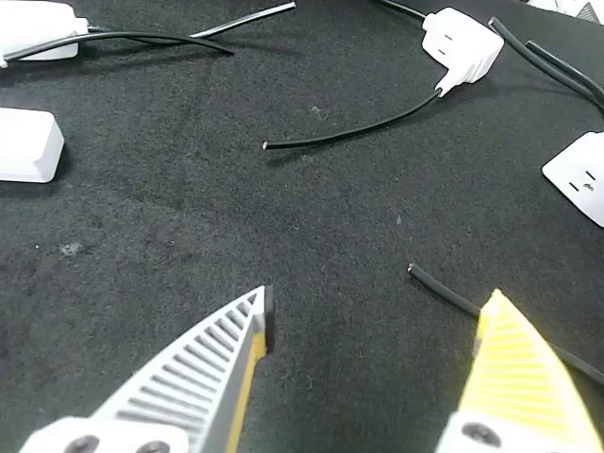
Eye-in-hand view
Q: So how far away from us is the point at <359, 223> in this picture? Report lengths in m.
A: 0.219 m
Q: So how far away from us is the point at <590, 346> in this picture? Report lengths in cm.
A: 20.4 cm
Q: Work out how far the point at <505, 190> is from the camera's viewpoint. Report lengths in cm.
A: 24.8 cm
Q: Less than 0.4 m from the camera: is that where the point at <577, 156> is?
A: Yep
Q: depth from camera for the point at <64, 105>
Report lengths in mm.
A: 228 mm
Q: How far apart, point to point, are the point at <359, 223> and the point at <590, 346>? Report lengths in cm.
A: 12.4 cm
